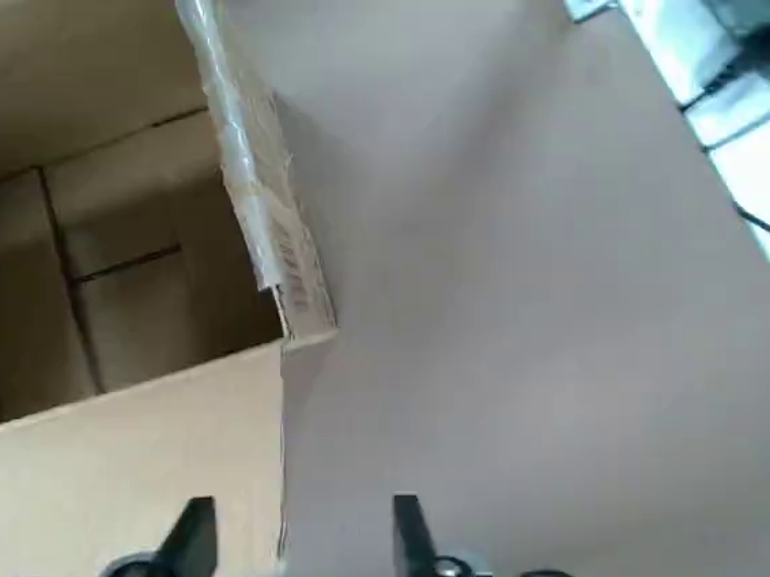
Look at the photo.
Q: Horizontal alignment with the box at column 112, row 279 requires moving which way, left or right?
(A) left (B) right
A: (A) left
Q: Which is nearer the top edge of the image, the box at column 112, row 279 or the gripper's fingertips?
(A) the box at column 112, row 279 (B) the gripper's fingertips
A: (A) the box at column 112, row 279
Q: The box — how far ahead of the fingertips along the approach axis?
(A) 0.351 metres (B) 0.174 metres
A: (A) 0.351 metres
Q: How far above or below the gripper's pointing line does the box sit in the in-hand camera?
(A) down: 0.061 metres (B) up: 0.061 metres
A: (B) up: 0.061 metres
